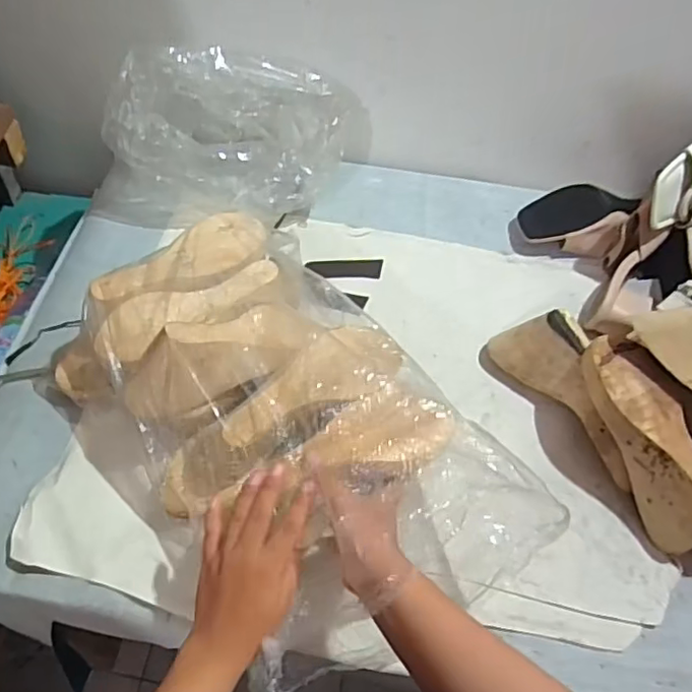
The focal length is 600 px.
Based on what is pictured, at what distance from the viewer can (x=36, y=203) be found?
1.049 meters

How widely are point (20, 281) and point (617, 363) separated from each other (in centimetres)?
81.9

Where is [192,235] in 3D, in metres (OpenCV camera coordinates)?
(-0.166, -0.117, 0.648)

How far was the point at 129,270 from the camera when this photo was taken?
607 millimetres

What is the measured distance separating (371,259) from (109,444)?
40.9 cm

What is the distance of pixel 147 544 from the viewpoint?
1.840 feet

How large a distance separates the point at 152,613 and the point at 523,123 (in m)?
0.782

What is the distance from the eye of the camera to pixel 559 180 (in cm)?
89.3

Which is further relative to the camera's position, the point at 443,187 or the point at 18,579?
the point at 443,187

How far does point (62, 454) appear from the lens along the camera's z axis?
2.002ft

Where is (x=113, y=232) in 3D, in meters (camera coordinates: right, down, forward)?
(-0.311, -0.149, 0.796)

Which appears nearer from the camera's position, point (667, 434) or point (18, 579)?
point (18, 579)

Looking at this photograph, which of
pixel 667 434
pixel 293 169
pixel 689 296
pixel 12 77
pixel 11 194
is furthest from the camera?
pixel 11 194

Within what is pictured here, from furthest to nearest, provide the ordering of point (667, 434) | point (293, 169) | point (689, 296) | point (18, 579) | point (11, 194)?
point (11, 194), point (293, 169), point (689, 296), point (667, 434), point (18, 579)

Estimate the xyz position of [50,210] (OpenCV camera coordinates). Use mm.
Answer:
(-516, -232, 1033)

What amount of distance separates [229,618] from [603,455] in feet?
1.386

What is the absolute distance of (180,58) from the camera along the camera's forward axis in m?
0.719

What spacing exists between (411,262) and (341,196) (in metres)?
0.171

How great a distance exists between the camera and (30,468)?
0.595 metres

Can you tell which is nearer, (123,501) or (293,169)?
(123,501)

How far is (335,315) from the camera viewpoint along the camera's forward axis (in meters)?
0.679

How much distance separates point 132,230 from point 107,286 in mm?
233

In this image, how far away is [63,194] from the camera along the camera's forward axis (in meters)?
1.051
